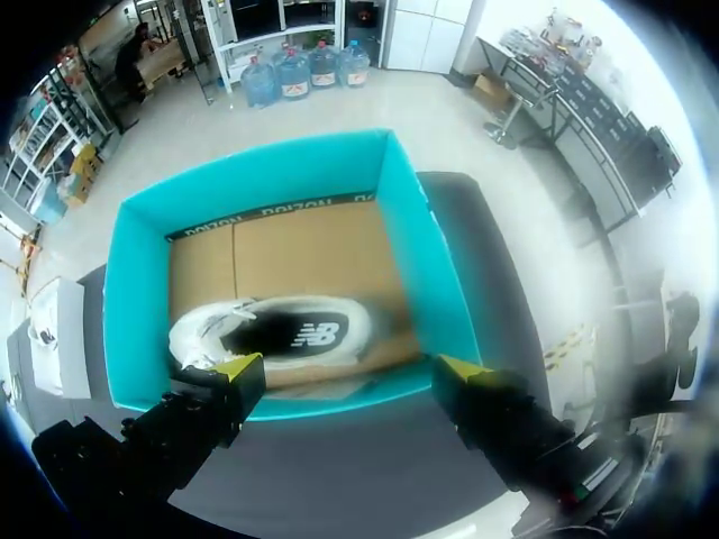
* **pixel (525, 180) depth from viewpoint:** 149 cm
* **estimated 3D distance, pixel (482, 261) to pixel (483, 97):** 260 cm
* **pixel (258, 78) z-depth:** 132 cm
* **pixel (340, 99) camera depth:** 164 cm
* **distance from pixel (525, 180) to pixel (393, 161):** 196 cm
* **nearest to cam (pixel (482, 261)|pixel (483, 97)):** pixel (482, 261)
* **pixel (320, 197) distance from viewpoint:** 36 cm
